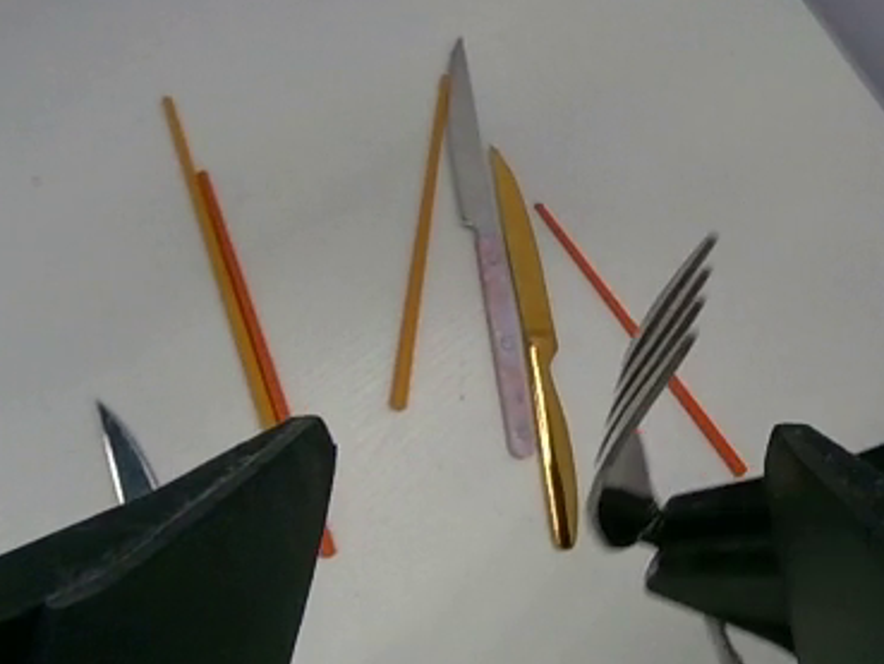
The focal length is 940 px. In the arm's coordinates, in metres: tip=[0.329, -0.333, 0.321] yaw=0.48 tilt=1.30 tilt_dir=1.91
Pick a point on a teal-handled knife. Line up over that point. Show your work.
Teal-handled knife: at (125, 461)
Spot straight below the gripper: (252, 604)
Gap right in the image ≈ -0.058 m
Gap up in the image ≈ 0.054 m
Image right, in the arm's axes = (cos(yaw), sin(yaw)) = (cos(0.48), sin(0.48)) = (0.887, 0.462)
Image up, in the arm's axes = (-sin(yaw), cos(yaw)) = (-0.462, 0.887)
Move = gap right × image right + gap up × image up = -0.058 × (0.887, 0.462) + 0.054 × (-0.462, 0.887) = (-0.076, 0.021) m
Target = tip + move = (0.329, -0.333) + (-0.076, 0.021) = (0.253, -0.312) m
Length of the move = √((-0.076)² + 0.021²) = 0.079 m
Lined up already (within 0.02 m)? 0.079 ≥ 0.02, so no
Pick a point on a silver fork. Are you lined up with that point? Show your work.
Silver fork: at (621, 497)
Spot straight below the gripper: (252, 604)
Gap right in the image ≈ 0.021 m
Gap up in the image ≈ -0.004 m
Image right, in the arm's axes = (cos(yaw), sin(yaw)) = (cos(0.48), sin(0.48)) = (0.887, 0.462)
Image up, in the arm's axes = (-sin(yaw), cos(yaw)) = (-0.462, 0.887)
Move = gap right × image right + gap up × image up = 0.021 × (0.887, 0.462) + (-0.004) × (-0.462, 0.887) = (0.020, 0.006) m
Target = tip + move = (0.329, -0.333) + (0.020, 0.006) = (0.349, -0.327) m
Length of the move = √(0.020² + 0.006²) = 0.021 m
Lined up (within 0.02 m)? 0.021 ≥ 0.02, so no
